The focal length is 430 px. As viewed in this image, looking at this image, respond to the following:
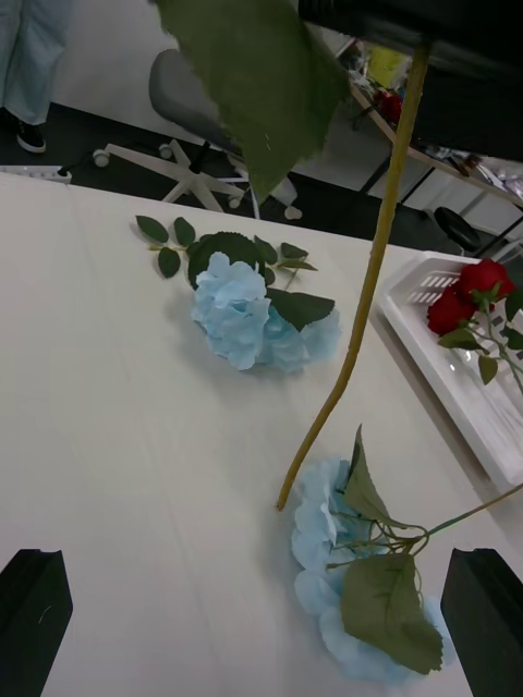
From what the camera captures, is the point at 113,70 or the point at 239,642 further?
the point at 113,70

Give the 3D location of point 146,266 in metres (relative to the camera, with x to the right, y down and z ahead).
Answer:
(-0.129, -0.095, 0.489)

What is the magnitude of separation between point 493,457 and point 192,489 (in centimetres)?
42.5

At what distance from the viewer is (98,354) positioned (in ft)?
1.28

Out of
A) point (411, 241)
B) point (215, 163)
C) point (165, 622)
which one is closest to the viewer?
point (165, 622)

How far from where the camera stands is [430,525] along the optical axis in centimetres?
49.2

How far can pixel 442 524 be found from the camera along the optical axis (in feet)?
1.64

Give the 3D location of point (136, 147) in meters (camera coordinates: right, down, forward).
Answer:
(-0.574, -0.945, 1.990)

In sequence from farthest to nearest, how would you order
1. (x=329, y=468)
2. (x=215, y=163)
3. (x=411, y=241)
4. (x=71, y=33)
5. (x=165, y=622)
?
1. (x=411, y=241)
2. (x=215, y=163)
3. (x=71, y=33)
4. (x=329, y=468)
5. (x=165, y=622)

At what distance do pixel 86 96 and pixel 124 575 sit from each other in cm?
211.5

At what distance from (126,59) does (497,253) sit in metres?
3.06

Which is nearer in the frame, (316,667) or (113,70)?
(316,667)

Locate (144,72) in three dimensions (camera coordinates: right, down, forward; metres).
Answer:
(-0.506, -1.221, 1.865)

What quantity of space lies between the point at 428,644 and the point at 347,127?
282.0 cm

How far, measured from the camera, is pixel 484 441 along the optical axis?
22.80 inches

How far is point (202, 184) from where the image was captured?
181.8cm

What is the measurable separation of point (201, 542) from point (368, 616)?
0.458ft

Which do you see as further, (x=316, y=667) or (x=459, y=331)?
(x=459, y=331)

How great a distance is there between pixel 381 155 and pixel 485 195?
1246 millimetres

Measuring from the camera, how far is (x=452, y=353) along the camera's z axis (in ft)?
2.49

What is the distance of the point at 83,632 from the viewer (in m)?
0.27

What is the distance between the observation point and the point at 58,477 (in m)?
0.31

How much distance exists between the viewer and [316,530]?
1.207 ft
